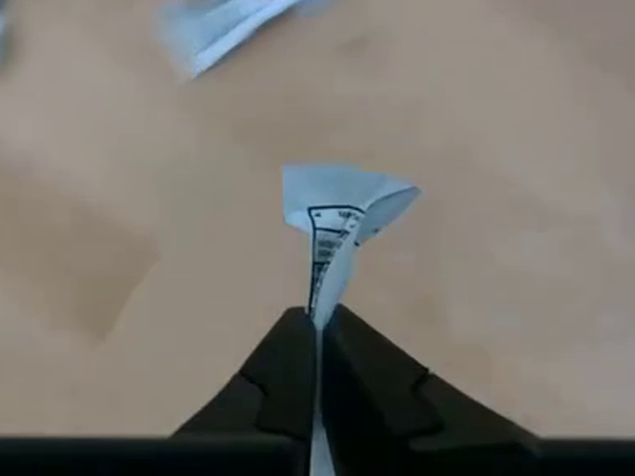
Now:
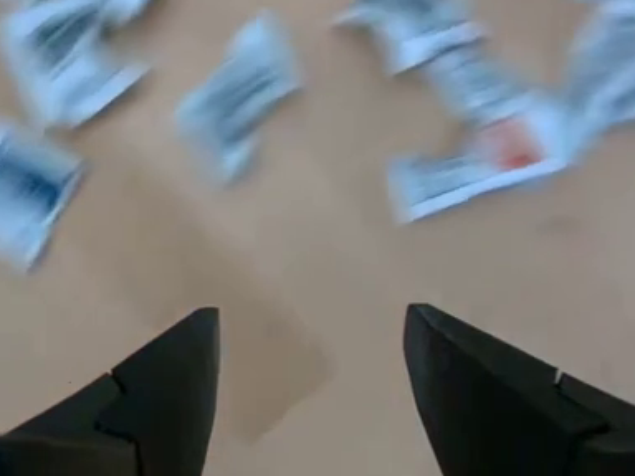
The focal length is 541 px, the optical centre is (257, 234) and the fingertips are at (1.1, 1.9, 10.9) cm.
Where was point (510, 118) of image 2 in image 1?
out of view
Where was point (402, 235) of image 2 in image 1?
[192, 92]
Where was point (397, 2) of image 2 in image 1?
out of view
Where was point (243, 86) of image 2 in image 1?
out of view
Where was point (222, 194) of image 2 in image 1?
out of view
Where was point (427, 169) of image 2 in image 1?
[201, 9]
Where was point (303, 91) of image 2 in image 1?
out of view
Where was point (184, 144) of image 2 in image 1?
out of view
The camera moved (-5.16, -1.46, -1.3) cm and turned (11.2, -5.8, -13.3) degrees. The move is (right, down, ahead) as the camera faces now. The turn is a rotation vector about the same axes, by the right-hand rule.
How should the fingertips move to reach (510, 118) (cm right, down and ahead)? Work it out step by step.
In image 1: out of view, so can't triangulate
Depth ~ 20.3 cm
Right of the camera = (x - centre x) * depth / focal length = (510 - 257) * 20.3 / 541 = 9.5 cm
Down from the camera = (y - centre y) * depth / focal length = (118 - 234) * 20.3 / 541 = -4.4 cm
Offset = (right, down, depth) - fingertips = (9.5, -4.4, 20.3) - (1.1, 1.9, 10.9) = (8.4, -6.3, 9.4) cm
Would the fingertips close on that exact spot? no
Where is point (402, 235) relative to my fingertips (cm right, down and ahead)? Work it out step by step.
In image 1: (192, 92)
Lens distortion: small
With the camera's turn undone = (192, 92) rotated by (-11.2, 5.8, 13.3) degrees = (269, 196)
Shift in x = 269 - 402 = -133 px
Pixels from centre = 269 - 257 = 12 px
Depth = (focal length * move right - pixels from centre * move ahead) / shift = (541 * (-5.16) - 12 * (-1.3)) / (-133) = (-2791.56 - (-15.6)) / (-133) = -2775.96 / (-133) = 20.9 cm
Right of the camera = (x - centre x) * depth / focal length = (402 - 257) * 20.9 / 541 = 5.6 cm
Down from the camera = (y - centre y) * depth / focal length = (235 - 234) * 20.9 / 541 = 0.0 cm
Offset = (right, down, depth) - fingertips = (5.6, 0.0, 20.9) - (1.1, 1.9, 10.9) = (4.5, -1.9, 10.0) cm
Would the fingertips close on that exact spot? no
